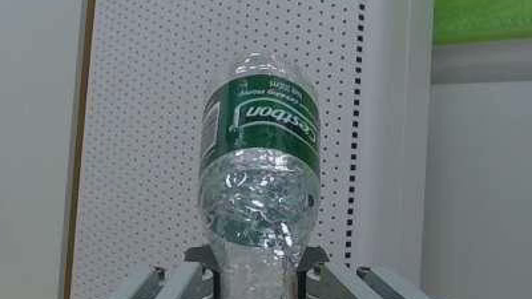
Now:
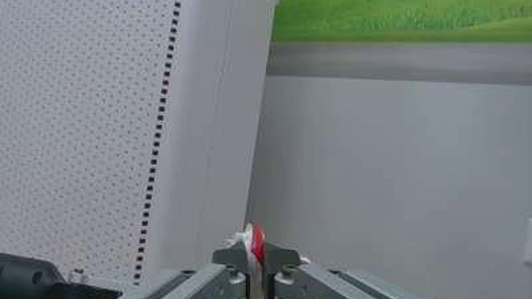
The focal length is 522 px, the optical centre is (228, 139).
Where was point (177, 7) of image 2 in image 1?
[361, 10]
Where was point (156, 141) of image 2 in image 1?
[351, 174]
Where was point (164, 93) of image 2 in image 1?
[356, 115]
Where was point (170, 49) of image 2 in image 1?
[359, 61]
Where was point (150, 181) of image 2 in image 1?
[349, 223]
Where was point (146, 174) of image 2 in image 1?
[343, 215]
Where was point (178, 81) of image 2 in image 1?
[373, 99]
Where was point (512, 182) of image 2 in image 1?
out of view
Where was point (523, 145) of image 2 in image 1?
out of view
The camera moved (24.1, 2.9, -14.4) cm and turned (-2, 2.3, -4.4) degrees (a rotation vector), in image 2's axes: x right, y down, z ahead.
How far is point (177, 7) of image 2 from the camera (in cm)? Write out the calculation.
In image 1: (361, 10)
Lens distortion: small
Corrected for the turn = (361, 10) rotated by (2, -2.3, 4.4) degrees = (350, 2)
Disparity in x = 350 - 177 = 173 px
Pixels from centre = 350 - 228 = 122 px
Depth = (focal length * move right - pixels from centre * move ahead) / disparity = (522 * 24.1 - 122 * (-14.4)) / 173 = (12580.2 - (-1756.8)) / 173 = 14337 / 173 = 82.9 cm
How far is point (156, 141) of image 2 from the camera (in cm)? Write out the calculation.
In image 1: (351, 174)
Lens distortion: small
Corrected for the turn = (351, 174) rotated by (2, -2.3, 4.4) degrees = (327, 164)
Disparity in x = 327 - 156 = 171 px
Pixels from centre = 327 - 228 = 99 px
Depth = (focal length * move right - pixels from centre * move ahead) / disparity = (522 * 24.1 - 99 * (-14.4)) / 171 = (12580.2 - (-1425.6)) / 171 = 14005.8 / 171 = 81.9 cm
